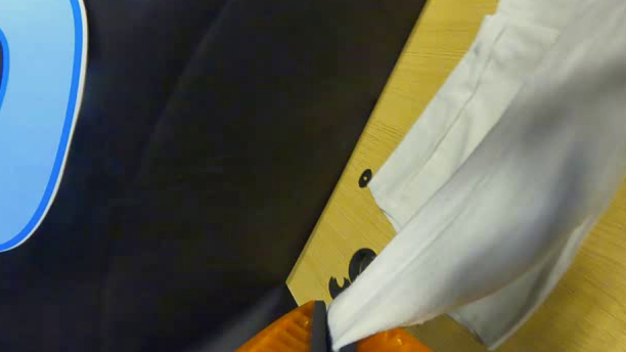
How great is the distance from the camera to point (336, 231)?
0.43m

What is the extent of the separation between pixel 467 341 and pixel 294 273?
11.85 inches

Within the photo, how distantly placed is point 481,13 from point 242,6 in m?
0.28

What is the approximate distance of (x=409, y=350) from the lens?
0.292 ft

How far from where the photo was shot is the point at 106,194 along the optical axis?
26.2cm

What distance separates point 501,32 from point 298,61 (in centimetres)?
22.6

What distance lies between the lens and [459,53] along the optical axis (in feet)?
1.10

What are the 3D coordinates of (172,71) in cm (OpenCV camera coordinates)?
(-12.1, -9.8, 24.7)

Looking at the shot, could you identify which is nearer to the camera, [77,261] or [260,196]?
[77,261]

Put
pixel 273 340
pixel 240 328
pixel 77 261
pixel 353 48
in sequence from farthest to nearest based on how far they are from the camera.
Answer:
pixel 240 328
pixel 353 48
pixel 77 261
pixel 273 340

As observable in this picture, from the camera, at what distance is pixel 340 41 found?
1.090ft

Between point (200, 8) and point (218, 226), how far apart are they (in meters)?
0.26

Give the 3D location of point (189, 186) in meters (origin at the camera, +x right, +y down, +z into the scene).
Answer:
(-0.124, 0.014, 0.313)

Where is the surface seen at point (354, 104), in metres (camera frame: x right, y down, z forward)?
(0.051, -0.101, 0.397)

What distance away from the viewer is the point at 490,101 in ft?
0.91

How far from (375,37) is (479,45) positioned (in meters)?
0.13

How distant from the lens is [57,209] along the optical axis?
0.23 m

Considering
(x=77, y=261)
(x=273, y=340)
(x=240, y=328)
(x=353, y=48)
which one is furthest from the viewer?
(x=240, y=328)

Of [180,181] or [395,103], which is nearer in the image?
[180,181]

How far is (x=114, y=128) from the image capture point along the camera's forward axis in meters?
0.24

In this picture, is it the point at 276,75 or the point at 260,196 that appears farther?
the point at 260,196

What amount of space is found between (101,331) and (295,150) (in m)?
0.37

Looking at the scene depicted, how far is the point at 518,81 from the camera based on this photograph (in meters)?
0.25
